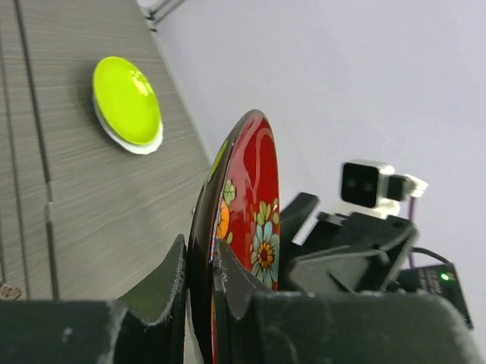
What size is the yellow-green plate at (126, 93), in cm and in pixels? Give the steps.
Actual size ≈ 15.2 cm
Opposite edges: (105, 58), (147, 143)
Size in the image = sqrt((147 - 105)^2 + (143 - 58)^2) = 95 px
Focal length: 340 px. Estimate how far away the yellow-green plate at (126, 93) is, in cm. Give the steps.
Distance = focal length * actual size / size in the image = 340 * 15.2 / 95 = 54.4 cm
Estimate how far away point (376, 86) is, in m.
0.655
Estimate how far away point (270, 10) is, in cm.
70.8
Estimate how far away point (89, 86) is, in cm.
55.6
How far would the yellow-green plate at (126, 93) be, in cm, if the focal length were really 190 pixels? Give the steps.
Distance = focal length * actual size / size in the image = 190 * 15.2 / 95 = 30.4 cm
